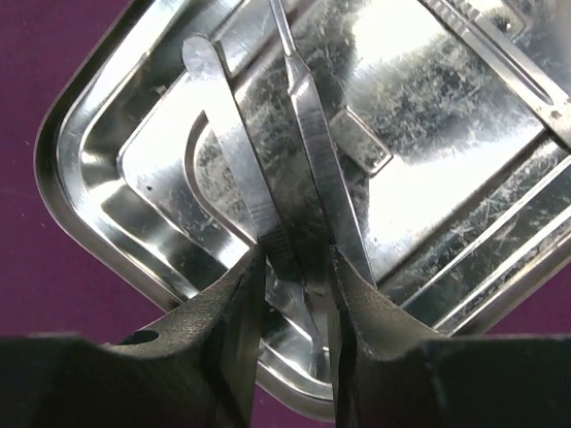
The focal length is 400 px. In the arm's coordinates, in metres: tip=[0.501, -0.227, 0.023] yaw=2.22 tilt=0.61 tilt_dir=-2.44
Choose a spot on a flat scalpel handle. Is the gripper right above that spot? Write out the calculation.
Flat scalpel handle: at (497, 46)
Going straight down, the gripper lands at: (295, 250)
Gap right in the image ~ 0.066 m
Gap up in the image ~ 0.073 m
Image right, in the arm's axes = (cos(yaw), sin(yaw)) = (cos(2.22), sin(2.22)) = (-0.605, 0.797)
Image up, in the arm's axes = (-sin(yaw), cos(yaw)) = (-0.797, -0.605)
Move = gap right * image right + gap up * image up = 0.066 * (-0.605, 0.797) + 0.073 * (-0.797, -0.605) = (-0.098, 0.008) m
New position = tip + move = (0.501, -0.227) + (-0.098, 0.008) = (0.403, -0.219) m
Length of the move = sqrt((-0.098)**2 + 0.008**2) = 0.098 m
Lined up (within 0.02 m)? 0.098 >= 0.02, so no
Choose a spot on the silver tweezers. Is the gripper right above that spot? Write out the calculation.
Silver tweezers: at (311, 129)
Going straight down, the gripper lands at: (295, 250)
Gap right in the image ~ 0.005 m
Gap up in the image ~ 0.044 m
Image right, in the arm's axes = (cos(yaw), sin(yaw)) = (cos(2.22), sin(2.22)) = (-0.605, 0.797)
Image up, in the arm's axes = (-sin(yaw), cos(yaw)) = (-0.797, -0.605)
Move = gap right * image right + gap up * image up = 0.005 * (-0.605, 0.797) + 0.044 * (-0.797, -0.605) = (-0.038, -0.023) m
New position = tip + move = (0.501, -0.227) + (-0.038, -0.023) = (0.463, -0.250) m
Length of the move = sqrt((-0.038)**2 + (-0.023)**2) = 0.044 m
Lined up (within 0.02 m)? 0.044 >= 0.02, so no
